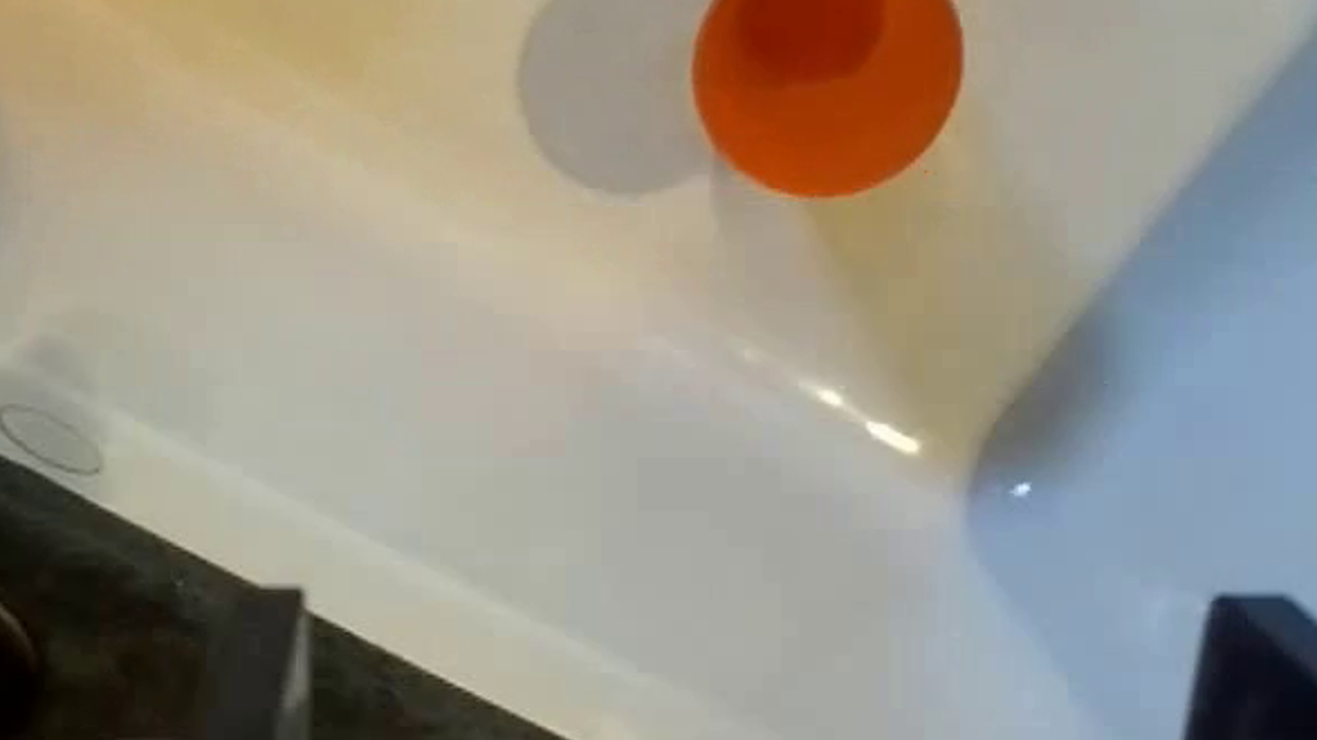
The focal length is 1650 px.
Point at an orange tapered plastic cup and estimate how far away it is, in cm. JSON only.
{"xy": [826, 52], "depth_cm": 50.3}
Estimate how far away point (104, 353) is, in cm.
46.6
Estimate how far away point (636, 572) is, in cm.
51.3
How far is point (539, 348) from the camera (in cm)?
58.2
